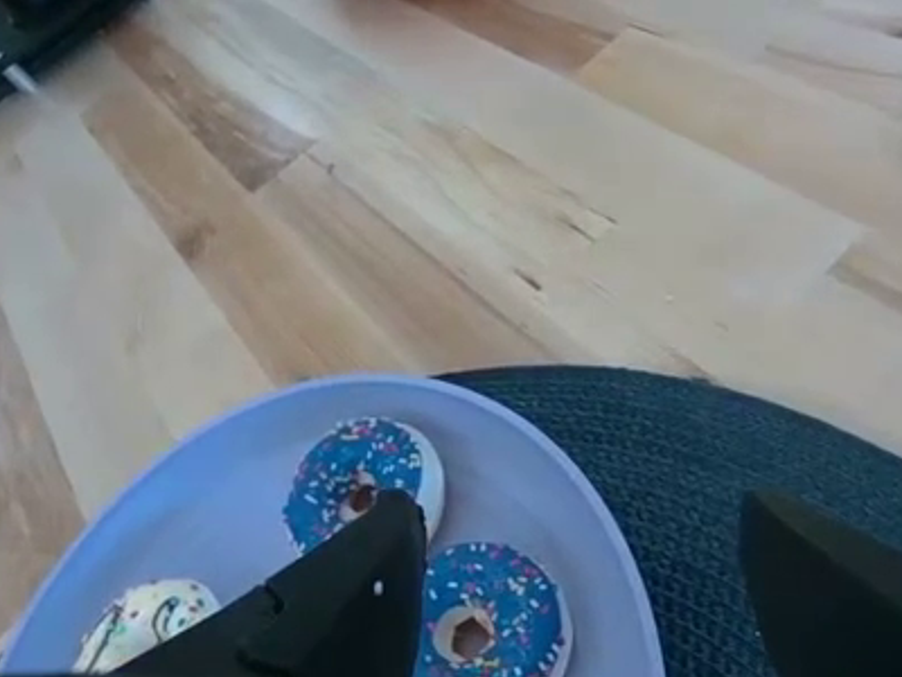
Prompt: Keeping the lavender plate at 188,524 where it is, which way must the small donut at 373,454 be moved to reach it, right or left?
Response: left

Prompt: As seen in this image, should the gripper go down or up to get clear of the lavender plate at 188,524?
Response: up

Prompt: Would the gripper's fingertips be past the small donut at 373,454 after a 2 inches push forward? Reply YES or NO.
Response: NO

